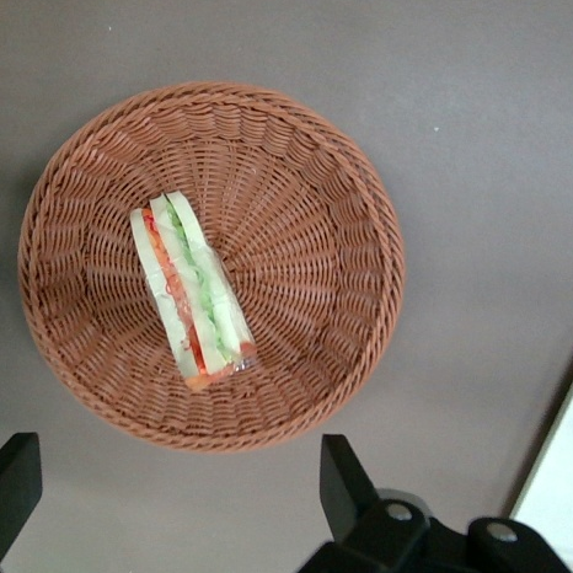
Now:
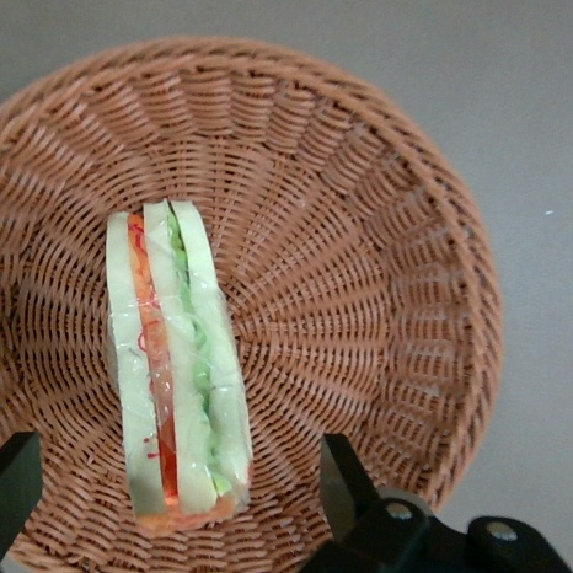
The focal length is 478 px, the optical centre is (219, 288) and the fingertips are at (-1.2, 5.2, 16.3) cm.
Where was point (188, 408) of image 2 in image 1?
[201, 320]
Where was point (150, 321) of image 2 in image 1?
[170, 275]
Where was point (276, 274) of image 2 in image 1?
[247, 224]
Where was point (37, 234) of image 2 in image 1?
[87, 234]
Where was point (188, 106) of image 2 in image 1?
[160, 129]
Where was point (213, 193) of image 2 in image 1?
[192, 180]
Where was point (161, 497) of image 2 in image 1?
[197, 369]
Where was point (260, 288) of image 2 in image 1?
[238, 235]
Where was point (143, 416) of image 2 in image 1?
[177, 329]
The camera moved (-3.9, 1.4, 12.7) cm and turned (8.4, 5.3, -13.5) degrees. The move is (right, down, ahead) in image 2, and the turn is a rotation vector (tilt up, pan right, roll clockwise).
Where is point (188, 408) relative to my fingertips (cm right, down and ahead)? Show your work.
Match in image 1: (201, 320)
Lens distortion: small
With the camera's turn undone = (201, 320) rotated by (-8.4, -5.3, 13.5) degrees = (140, 381)
Shift in x = 140 − 188 = -48 px
Pixels from centre = 140 − 219 = -79 px
Depth = (focal length × move right − pixels from centre × move ahead) / shift = (478 × (-3.9) − (-79) × 12.7) / (-48) = (-1864.2 − (-1003.3)) / (-48) = -860.9 / (-48) = 17.9 cm
Right of the camera = (x − centre x) × depth / focal length = (188 − 219) × 17.9 / 478 = -1.2 cm
Down from the camera = (y − centre y) × depth / focal length = (408 − 288) × 17.9 / 478 = 4.5 cm
Offset = (right, down, depth) − fingertips = (-1.2, 4.5, 17.9) − (-1.2, 5.2, 16.3) = (0.0, -0.7, 1.6) cm
Would the fingertips close on that exact spot? no
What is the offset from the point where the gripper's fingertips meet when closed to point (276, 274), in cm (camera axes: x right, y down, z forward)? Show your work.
Match in image 1: (247, 224)
Lens distortion: small
With the camera's turn undone = (247, 224) rotated by (-8.4, -5.3, 13.5) degrees = (209, 297)
Shift in x = 209 − 276 = -67 px
Pixels from centre = 209 − 219 = -10 px
Depth = (focal length × move right − pixels from centre × move ahead) / shift = (478 × (-3.9) − (-10) × 12.7) / (-67) = (-1864.2 − (-127)) / (-67) = -1737.2 / (-67) = 25.9 cm
Right of the camera = (x − centre x) × depth / focal length = (276 − 219) × 25.9 / 478 = 3.1 cm
Down from the camera = (y − centre y) × depth / focal length = (274 − 288) × 25.9 / 478 = -0.8 cm
Offset = (right, down, depth) − fingertips = (3.1, -0.8, 25.9) − (-1.2, 5.2, 16.3) = (4.3, -6.0, 9.6) cm
Would the fingertips close on that exact spot? no
